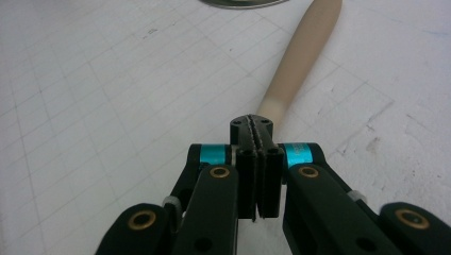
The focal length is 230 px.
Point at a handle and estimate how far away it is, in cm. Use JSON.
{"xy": [298, 69], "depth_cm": 14.8}
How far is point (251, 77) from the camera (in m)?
0.166
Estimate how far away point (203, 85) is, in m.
0.170
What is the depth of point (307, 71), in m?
0.152
